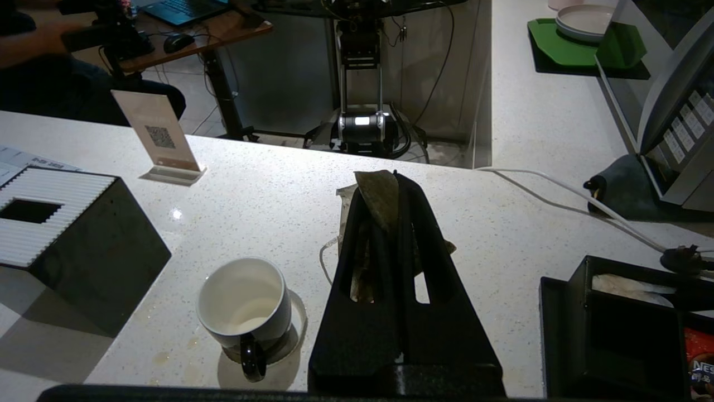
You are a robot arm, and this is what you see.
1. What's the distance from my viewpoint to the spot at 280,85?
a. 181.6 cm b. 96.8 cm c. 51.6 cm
a. 181.6 cm
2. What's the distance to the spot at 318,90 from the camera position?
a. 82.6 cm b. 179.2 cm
b. 179.2 cm
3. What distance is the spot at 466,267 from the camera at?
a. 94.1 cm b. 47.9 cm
b. 47.9 cm
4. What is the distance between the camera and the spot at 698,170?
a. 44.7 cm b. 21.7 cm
a. 44.7 cm
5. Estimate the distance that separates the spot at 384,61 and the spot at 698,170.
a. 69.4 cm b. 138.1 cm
b. 138.1 cm
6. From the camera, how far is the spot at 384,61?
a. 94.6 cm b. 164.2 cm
b. 164.2 cm
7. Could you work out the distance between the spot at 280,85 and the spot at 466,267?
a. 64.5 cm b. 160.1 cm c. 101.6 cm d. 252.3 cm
b. 160.1 cm
